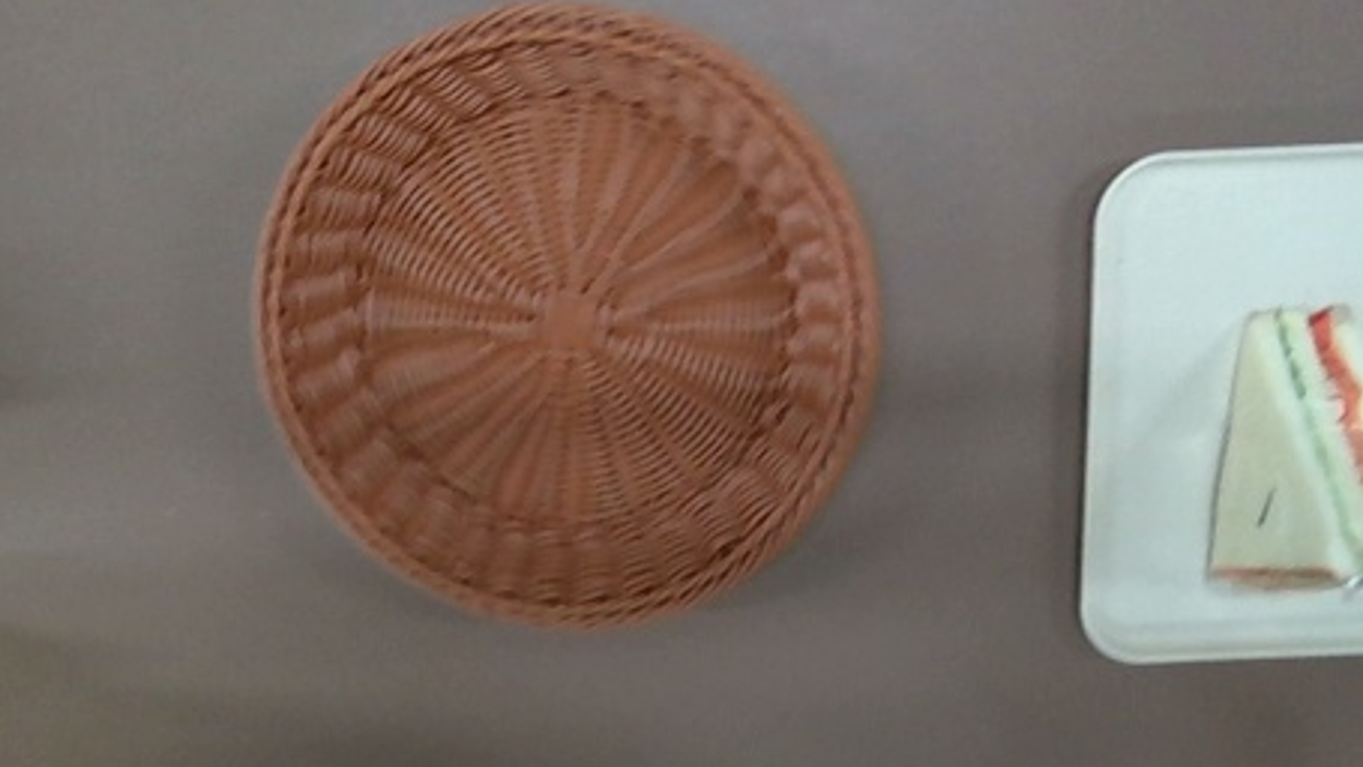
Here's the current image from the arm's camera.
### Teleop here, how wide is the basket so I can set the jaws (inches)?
Roughly 11.3 inches.

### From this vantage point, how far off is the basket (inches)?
Roughly 23.0 inches.

